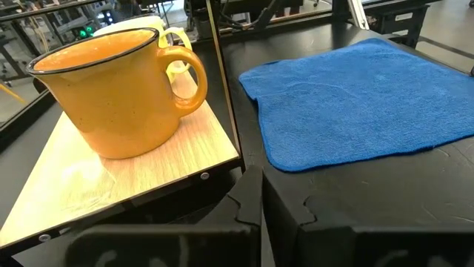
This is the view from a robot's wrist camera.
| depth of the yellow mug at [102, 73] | 17.7 cm. |
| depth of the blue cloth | 31.1 cm. |
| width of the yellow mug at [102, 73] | 10.1 cm. |
